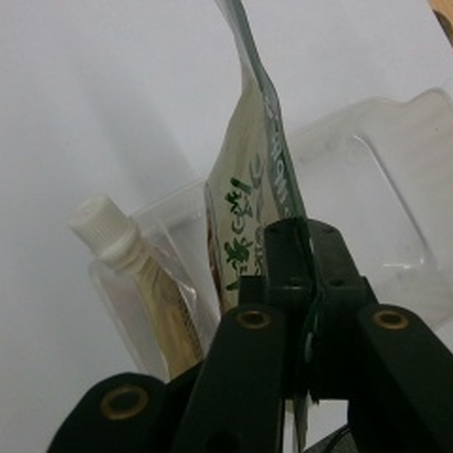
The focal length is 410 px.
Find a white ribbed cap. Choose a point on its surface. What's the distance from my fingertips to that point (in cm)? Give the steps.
Where the fingertips would meet: pixel (295, 250), depth ≈ 11.2 cm
White ribbed cap: pixel (100, 225), depth ≈ 14.2 cm
Forward = object depth - fingertip depth = 14.2 - 11.2 = 3.0 cm
Right of the fingertips ≈ -6.5 cm
Down from the fingertips ≈ -0.7 cm
Distance = sqrt(forward^2 + right^2 + down^2) = sqrt(3.0^2 + (-6.5)^2 + (-0.7)^2) = 7.2 cm
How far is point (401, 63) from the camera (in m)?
0.352
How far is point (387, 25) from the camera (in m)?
0.354
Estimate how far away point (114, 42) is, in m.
0.316
